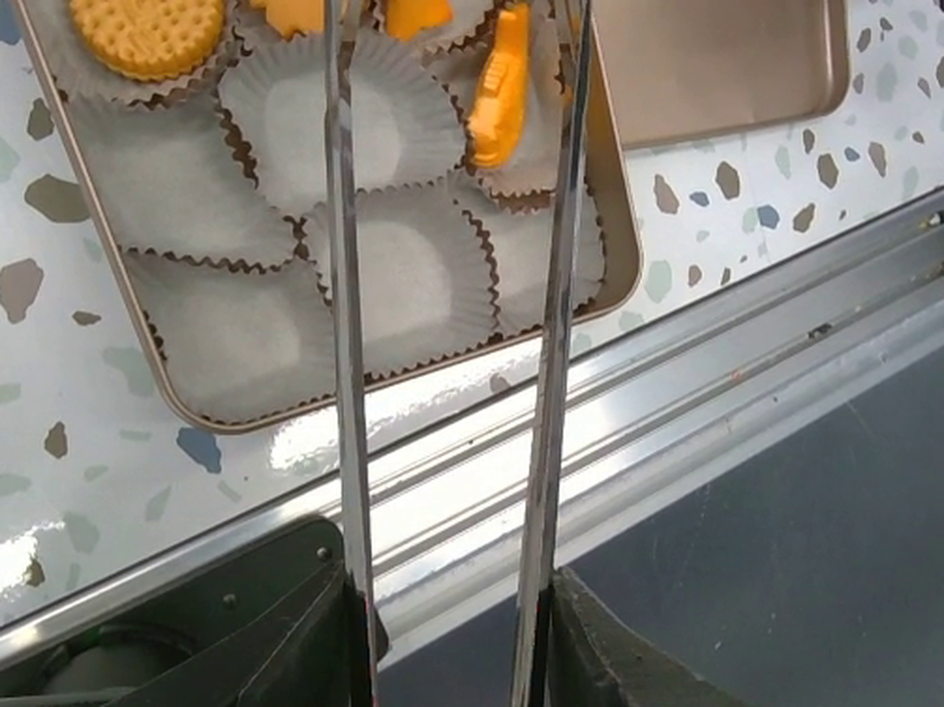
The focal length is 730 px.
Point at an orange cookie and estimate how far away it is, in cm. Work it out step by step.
Location: (152, 38)
Endpoints: (83, 38), (218, 38)
Size in pixels = 218 - 83 = 135 px
Actual size ≈ 4.2 cm
Depth = focal length × actual size / size in pixels = 730 × 4.2 / 135 = 22.7 cm
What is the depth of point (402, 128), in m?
0.29
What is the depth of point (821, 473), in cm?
41.9
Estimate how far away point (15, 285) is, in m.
0.25
